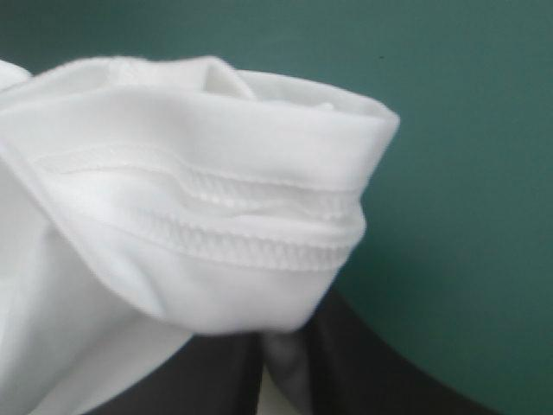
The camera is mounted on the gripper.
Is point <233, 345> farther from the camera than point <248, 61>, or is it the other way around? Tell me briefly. Ranking point <233, 345> and point <248, 61> by depth, the farther comes out as point <248, 61>.
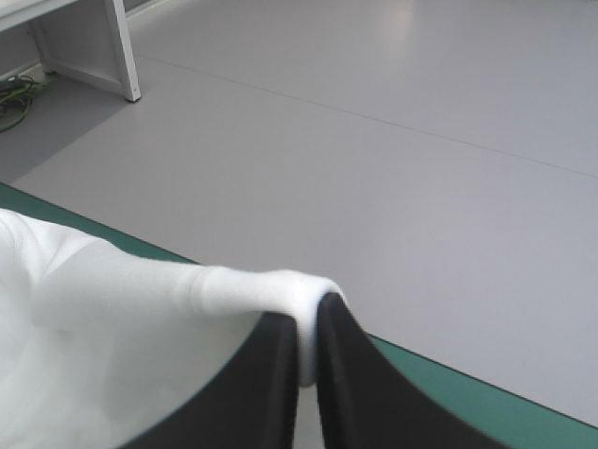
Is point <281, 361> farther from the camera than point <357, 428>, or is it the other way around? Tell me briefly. Ranking point <281, 361> and point <357, 428> by depth, the farther comes out as point <281, 361>.
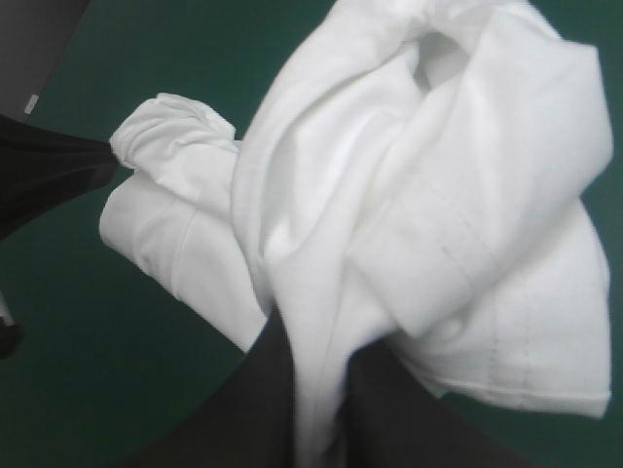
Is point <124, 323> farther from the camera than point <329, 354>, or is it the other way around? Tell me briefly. Ranking point <124, 323> and point <329, 354> by depth, the farther comes out as point <124, 323>.
